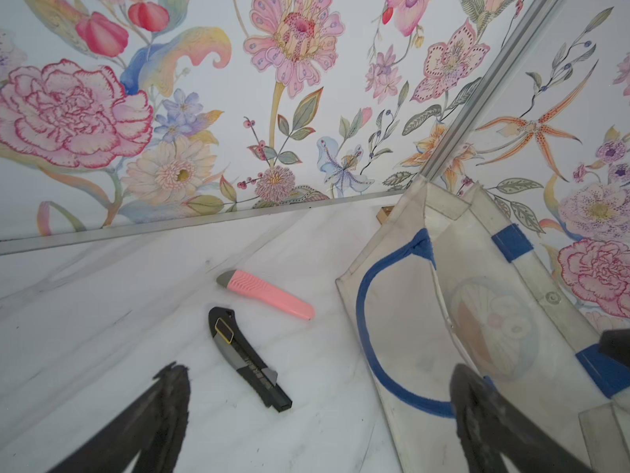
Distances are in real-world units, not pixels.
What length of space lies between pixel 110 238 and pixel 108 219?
0.132ft

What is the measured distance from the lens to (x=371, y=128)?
57.6 centimetres

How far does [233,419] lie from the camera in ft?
1.044

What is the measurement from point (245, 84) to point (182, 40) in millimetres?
92

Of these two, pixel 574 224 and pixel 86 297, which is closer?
pixel 86 297

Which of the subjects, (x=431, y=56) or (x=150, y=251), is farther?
(x=431, y=56)

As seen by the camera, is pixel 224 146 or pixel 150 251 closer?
pixel 150 251

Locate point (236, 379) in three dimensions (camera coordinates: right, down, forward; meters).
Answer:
(-0.099, 0.171, 0.345)

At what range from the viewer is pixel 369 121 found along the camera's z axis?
55.9 centimetres

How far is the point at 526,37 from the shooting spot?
526 millimetres

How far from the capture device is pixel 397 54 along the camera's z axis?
0.469 m

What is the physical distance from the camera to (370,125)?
0.567 metres

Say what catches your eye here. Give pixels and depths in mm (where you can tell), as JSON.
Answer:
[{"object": "pouch", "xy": [397, 311]}, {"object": "pink knife", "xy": [269, 292], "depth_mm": 420}, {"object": "black knife", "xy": [245, 360], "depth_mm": 346}]

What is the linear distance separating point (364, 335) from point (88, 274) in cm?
38.5

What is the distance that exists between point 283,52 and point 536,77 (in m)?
0.540

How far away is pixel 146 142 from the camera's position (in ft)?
1.257

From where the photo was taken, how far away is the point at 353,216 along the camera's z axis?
0.617m

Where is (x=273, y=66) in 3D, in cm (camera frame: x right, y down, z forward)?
(-6.2, -23.7, 39.1)
